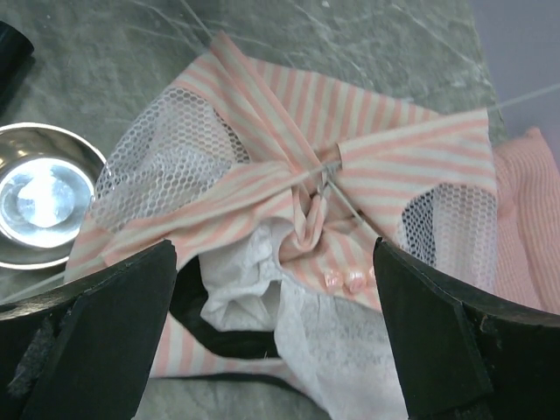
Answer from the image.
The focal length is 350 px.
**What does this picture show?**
It shows a gripper's view of a crumpled pink and white striped fabric structure, which looks like a small tent, with thin rods crossing over it.

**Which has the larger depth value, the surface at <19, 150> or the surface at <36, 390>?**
surface at <19, 150>

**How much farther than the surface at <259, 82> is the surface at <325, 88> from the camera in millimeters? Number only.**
49

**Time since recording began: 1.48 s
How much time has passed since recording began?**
1.48 s

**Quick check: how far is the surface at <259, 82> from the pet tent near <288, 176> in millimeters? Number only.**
99

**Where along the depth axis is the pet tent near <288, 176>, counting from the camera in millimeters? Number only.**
298

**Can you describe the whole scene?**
Two dark gripper fingers reach in from the bottom of the view toward a collapsed piece of striped fabric with white mesh panels and thin pale rods. It lies on a grey-green marbled surface, with a round metal bowl to the left and a pink textured cloth to the right.

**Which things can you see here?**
A striped fabric item with mesh panels and thin rods, a shiny metal bowl, a pink cloth, a black object at the left edge and two dark gripper fingers.

